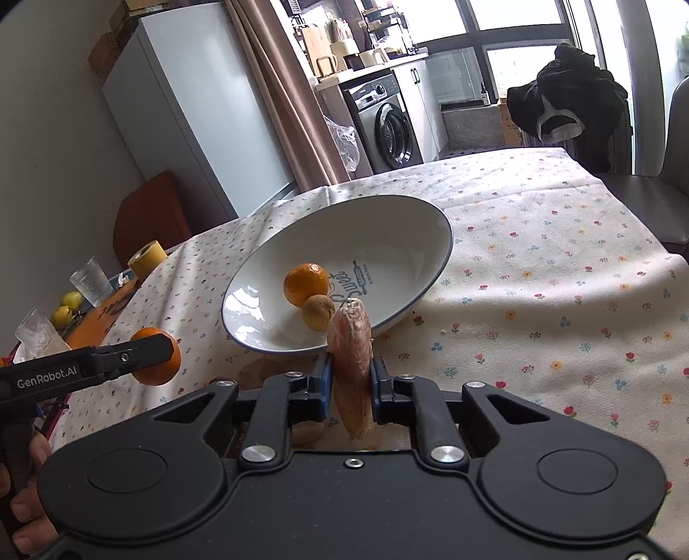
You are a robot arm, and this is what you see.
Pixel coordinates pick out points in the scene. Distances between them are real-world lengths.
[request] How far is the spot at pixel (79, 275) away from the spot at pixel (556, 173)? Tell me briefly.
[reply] ~928 millimeters
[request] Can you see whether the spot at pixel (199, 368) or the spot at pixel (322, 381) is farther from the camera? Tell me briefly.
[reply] Farther: the spot at pixel (199, 368)
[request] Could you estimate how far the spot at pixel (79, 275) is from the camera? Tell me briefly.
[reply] About 547 millimeters from the camera.
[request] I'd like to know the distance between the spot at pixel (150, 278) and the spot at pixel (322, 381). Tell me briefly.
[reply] Around 525 millimeters.
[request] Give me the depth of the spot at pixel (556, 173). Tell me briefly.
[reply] Roughly 319 millimeters.
